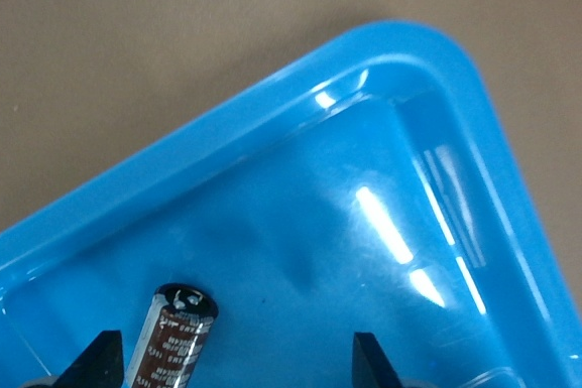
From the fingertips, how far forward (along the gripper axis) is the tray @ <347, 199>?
19 millimetres.
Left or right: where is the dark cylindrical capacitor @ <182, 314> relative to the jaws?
Left.
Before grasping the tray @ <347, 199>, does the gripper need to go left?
No.
